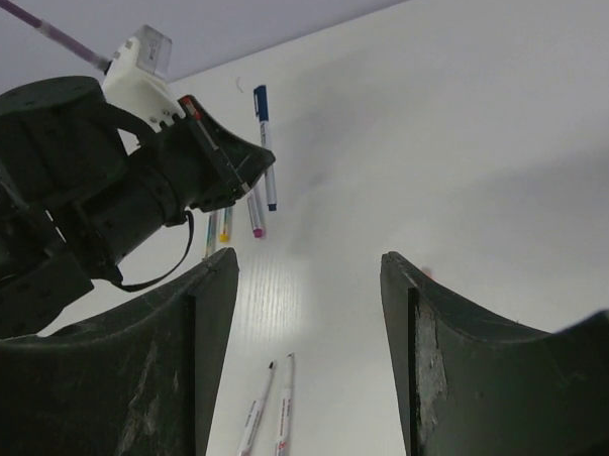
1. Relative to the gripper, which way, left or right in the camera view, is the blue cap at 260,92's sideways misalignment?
left
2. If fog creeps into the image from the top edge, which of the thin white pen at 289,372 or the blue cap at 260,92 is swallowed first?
the blue cap
